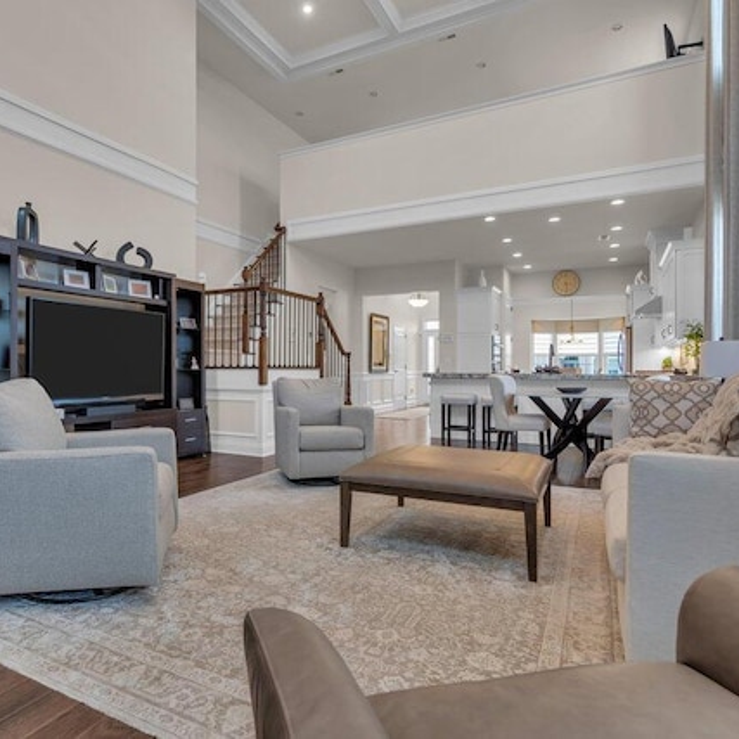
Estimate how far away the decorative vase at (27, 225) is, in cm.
424.2
